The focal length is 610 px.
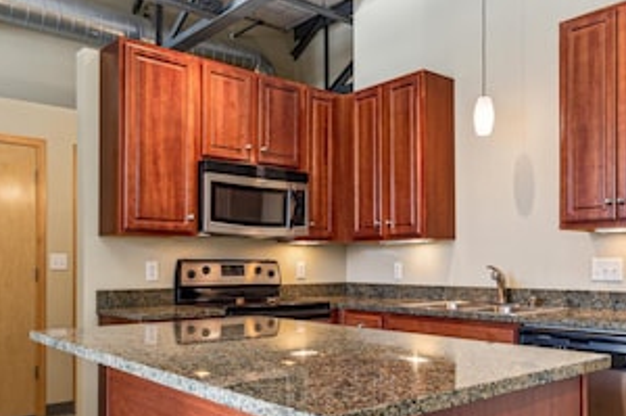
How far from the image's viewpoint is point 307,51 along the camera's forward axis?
7.38 m

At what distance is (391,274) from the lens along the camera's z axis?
462 centimetres

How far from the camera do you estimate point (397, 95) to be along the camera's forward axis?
4.31 m

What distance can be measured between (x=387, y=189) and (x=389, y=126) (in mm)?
437

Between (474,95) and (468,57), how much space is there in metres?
0.26

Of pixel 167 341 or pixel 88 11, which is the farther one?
pixel 88 11

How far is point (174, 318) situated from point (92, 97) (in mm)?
1523

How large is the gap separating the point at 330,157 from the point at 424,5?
4.16 ft

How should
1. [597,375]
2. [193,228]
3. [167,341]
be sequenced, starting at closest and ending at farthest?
1. [167,341]
2. [597,375]
3. [193,228]

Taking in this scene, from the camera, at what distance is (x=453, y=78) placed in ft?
13.9

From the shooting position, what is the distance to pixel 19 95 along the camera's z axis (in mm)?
5655

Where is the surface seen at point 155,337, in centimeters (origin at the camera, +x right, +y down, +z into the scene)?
(-50, 42, 196)

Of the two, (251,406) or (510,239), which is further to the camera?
(510,239)

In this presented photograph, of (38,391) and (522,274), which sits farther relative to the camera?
(38,391)

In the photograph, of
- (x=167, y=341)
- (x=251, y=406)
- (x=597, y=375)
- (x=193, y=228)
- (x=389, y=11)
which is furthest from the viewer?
(x=389, y=11)

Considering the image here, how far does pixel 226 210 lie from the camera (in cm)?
413

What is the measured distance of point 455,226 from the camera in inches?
163

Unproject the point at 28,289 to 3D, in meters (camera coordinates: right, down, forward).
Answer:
(-2.21, 0.66, 4.95)

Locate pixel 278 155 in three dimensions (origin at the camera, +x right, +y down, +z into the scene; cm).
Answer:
(-23, -35, 446)

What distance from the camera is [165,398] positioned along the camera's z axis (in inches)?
76.5

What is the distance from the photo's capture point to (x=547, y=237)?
353cm

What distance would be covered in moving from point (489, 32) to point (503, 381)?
3.29m

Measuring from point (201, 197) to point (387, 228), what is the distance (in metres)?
1.27
